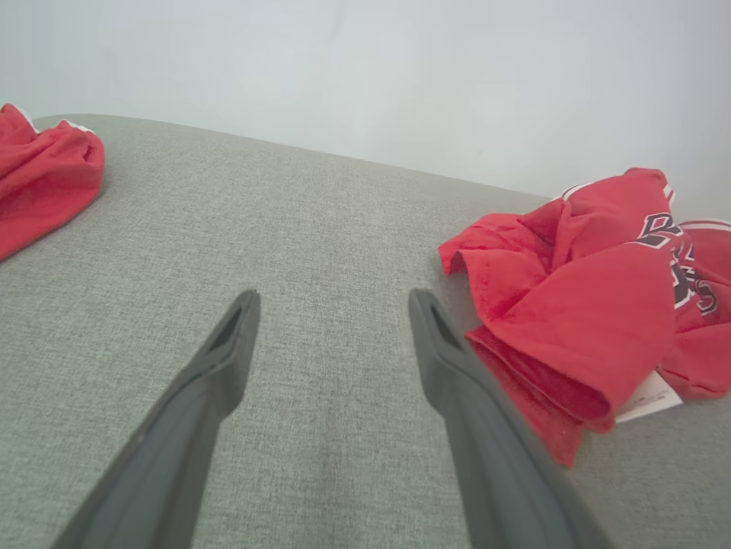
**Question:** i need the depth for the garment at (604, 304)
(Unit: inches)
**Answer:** 8.0

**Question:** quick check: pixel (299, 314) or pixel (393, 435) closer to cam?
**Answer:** pixel (393, 435)

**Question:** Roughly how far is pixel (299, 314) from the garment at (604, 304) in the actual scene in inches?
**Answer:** 6.5

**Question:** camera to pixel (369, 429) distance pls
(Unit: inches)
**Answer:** 6.7

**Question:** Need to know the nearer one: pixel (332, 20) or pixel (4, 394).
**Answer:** pixel (4, 394)

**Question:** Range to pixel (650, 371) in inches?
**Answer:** 6.9

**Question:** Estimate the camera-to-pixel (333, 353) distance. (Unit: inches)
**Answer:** 7.6

